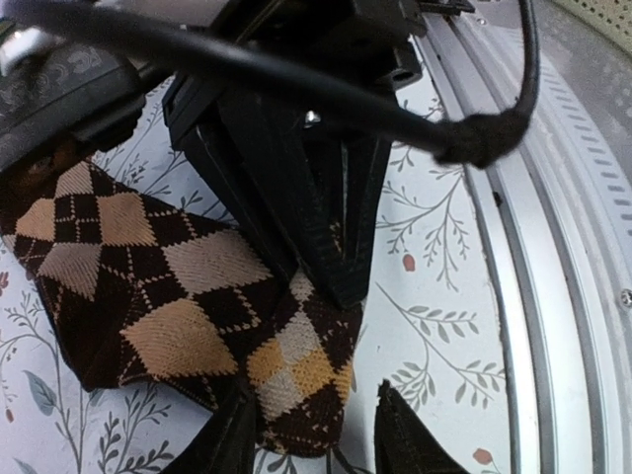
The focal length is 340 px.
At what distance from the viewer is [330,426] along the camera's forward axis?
9.4 cm

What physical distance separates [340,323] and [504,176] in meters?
0.126

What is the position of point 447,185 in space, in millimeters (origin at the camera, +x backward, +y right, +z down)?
(-162, 69, -24)

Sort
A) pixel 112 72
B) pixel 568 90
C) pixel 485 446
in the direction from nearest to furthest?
pixel 112 72 < pixel 485 446 < pixel 568 90

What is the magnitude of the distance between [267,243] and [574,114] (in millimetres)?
241

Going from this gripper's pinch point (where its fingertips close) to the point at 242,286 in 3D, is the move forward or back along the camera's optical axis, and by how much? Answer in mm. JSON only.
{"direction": "forward", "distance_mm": 33}

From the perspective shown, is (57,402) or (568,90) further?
(568,90)

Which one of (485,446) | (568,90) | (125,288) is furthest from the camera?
(568,90)

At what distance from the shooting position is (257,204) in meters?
0.110

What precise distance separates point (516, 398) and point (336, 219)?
10.3cm

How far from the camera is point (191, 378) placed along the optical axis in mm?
107

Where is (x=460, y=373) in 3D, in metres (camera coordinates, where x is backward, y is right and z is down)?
(-0.115, 0.058, 0.055)

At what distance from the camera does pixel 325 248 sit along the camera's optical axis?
0.105 meters

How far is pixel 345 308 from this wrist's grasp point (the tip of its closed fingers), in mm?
33

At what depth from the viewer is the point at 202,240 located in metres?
0.142

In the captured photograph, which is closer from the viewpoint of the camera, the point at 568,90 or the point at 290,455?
the point at 290,455

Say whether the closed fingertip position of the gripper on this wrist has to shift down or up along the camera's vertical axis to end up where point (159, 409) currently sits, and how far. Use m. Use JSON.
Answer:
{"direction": "down", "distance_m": 0.020}

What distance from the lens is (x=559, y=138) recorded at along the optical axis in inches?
6.90

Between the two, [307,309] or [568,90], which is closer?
[307,309]

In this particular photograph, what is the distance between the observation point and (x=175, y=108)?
0.119 meters

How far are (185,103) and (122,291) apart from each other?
84mm

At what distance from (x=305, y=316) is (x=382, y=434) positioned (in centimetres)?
4.3

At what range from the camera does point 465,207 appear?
0.154 m

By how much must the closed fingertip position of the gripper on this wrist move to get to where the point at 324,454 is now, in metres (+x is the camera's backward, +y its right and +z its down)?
(-0.010, 0.004, 0.028)

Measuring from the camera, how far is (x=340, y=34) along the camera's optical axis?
0.082m

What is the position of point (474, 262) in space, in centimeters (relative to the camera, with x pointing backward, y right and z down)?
(-13.9, 7.2, 1.3)

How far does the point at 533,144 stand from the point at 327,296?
0.542ft
